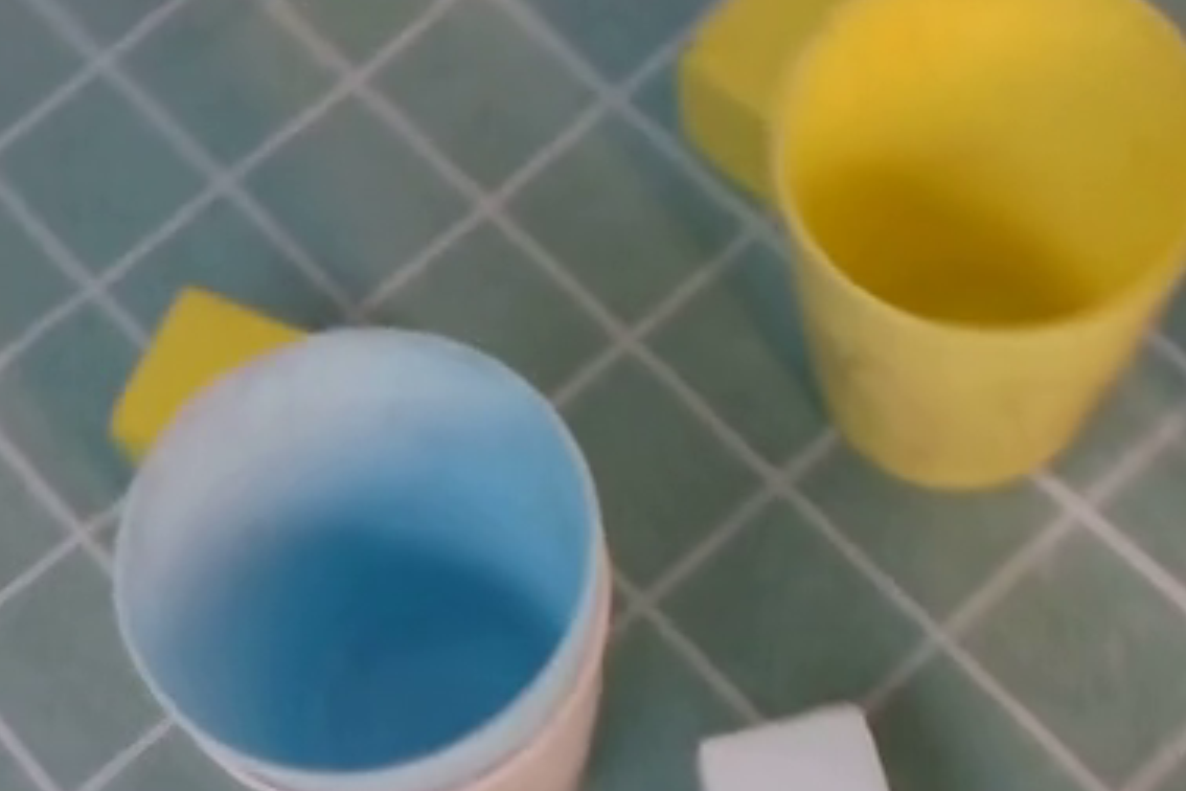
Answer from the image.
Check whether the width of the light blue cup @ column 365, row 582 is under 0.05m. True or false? false
